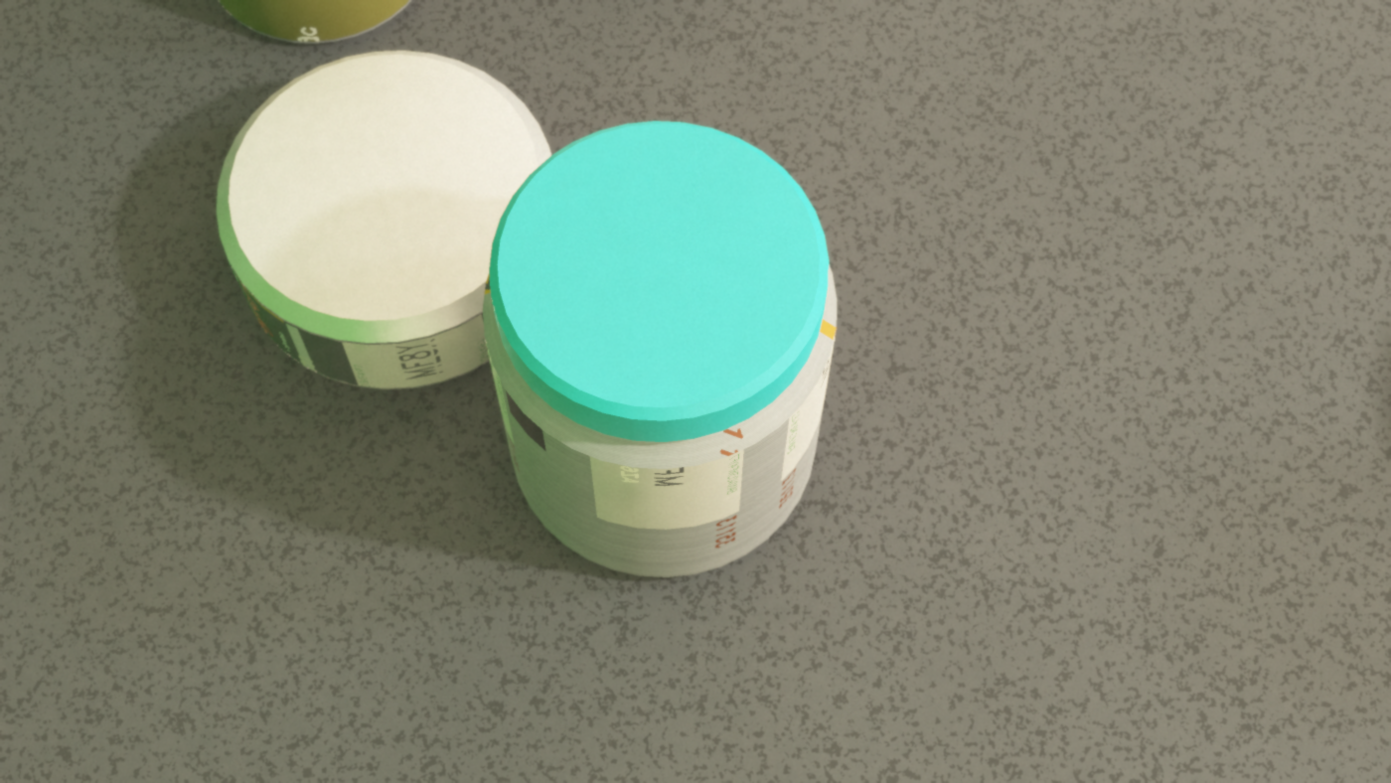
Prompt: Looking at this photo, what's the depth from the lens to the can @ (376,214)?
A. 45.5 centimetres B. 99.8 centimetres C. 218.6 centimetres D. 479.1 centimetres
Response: A.

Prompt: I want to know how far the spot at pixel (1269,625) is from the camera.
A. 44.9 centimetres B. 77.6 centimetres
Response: A.

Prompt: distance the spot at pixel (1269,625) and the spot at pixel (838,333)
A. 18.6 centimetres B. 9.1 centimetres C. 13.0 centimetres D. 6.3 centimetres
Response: C.

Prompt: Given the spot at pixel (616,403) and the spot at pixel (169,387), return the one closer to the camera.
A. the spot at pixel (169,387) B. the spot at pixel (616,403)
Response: B.

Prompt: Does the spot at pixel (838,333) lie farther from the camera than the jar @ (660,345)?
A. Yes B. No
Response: A.

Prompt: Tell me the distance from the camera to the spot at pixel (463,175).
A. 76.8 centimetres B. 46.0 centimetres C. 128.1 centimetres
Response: B.

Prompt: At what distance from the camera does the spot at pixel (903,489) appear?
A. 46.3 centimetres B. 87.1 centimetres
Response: A.

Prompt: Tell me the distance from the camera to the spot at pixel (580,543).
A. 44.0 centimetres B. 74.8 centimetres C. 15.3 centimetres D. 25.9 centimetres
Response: A.

